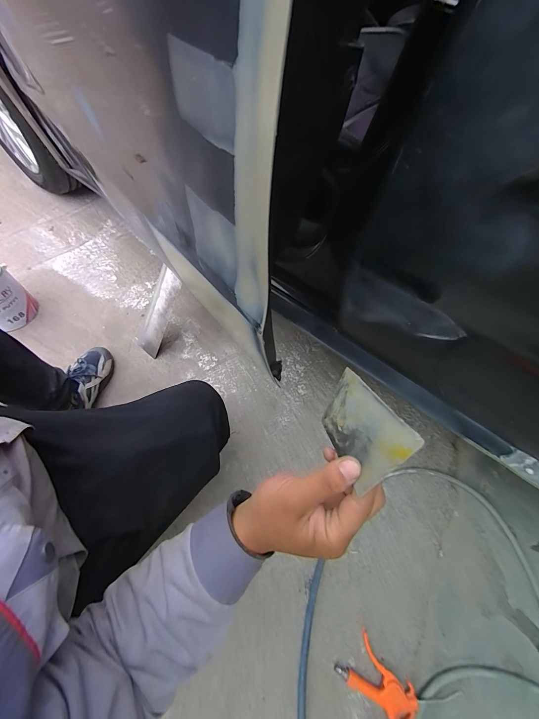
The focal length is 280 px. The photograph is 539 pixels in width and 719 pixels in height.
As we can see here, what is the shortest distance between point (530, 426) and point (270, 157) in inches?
23.61

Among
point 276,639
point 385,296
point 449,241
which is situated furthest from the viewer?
point 276,639

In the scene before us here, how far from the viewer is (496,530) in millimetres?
717

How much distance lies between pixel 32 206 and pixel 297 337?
129.0 centimetres

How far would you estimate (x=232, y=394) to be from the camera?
0.837m

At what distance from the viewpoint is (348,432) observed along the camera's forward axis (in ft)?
0.886

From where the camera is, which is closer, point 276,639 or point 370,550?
point 276,639

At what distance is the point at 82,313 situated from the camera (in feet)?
3.102

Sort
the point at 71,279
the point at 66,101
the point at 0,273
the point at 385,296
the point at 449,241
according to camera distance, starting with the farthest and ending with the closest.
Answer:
the point at 66,101 > the point at 71,279 > the point at 0,273 > the point at 385,296 > the point at 449,241

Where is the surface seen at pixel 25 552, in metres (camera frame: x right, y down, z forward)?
(-0.173, 0.137, 0.199)

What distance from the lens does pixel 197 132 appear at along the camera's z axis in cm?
21.7

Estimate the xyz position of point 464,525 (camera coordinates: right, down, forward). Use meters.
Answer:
(0.502, 0.428, 0.722)

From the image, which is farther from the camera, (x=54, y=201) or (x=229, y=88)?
(x=54, y=201)

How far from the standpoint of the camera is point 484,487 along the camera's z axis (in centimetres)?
76.1

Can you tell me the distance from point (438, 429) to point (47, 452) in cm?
92.2

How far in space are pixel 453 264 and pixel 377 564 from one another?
678 millimetres

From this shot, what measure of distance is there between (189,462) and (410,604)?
1.940ft

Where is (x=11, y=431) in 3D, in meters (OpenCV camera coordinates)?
(-0.302, 0.085, 0.328)

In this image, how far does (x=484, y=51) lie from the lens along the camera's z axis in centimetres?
20.9

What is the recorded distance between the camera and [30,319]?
0.923 metres

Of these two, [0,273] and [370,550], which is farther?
[0,273]

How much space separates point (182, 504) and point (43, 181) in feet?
4.851

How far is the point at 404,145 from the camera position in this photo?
10.99 inches
